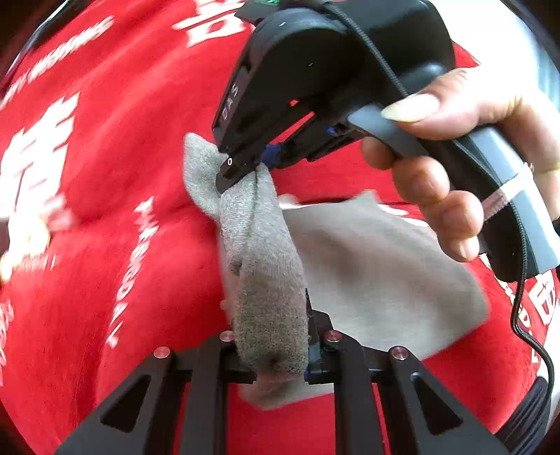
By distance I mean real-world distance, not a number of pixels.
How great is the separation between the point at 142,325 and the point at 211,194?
18.2 centimetres

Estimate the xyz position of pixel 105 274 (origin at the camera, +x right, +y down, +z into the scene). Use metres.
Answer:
(-0.290, 0.059, 0.265)

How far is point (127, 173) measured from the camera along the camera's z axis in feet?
0.922

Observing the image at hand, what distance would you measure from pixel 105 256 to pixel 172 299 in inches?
7.73

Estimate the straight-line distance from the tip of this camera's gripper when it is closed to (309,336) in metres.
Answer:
0.050

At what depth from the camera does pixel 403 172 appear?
6.7 centimetres

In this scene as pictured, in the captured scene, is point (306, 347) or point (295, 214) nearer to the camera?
point (306, 347)

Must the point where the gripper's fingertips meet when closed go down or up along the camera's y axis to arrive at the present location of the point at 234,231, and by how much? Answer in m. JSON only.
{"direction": "up", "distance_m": 0.039}

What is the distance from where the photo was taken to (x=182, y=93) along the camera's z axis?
23.8cm

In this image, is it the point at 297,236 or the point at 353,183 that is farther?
the point at 353,183

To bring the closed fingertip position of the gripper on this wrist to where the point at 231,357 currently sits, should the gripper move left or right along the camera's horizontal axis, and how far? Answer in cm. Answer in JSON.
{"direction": "left", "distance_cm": 2.0}

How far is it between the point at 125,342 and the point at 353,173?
1.384ft

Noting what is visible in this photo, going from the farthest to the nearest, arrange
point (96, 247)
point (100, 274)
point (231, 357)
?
point (96, 247) > point (100, 274) > point (231, 357)

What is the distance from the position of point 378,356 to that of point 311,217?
28.0 centimetres

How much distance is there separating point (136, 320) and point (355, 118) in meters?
0.290

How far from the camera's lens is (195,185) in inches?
6.49

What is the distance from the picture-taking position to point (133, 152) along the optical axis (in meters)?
0.263

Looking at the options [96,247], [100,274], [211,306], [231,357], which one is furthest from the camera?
[96,247]

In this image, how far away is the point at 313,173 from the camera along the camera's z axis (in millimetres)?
342

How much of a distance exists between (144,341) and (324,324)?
21.3cm

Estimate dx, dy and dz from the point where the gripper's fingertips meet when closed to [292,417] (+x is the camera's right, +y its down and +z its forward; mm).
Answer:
(9, 116, 5)

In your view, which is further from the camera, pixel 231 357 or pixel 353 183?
pixel 353 183

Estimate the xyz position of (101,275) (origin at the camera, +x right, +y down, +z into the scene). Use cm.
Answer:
(-29.6, 6.0, 26.0)

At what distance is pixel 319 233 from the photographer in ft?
0.980

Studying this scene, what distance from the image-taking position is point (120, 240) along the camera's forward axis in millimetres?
331

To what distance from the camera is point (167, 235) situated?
0.330m

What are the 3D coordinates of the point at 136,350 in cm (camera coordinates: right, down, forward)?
(-16.3, 12.6, 17.8)
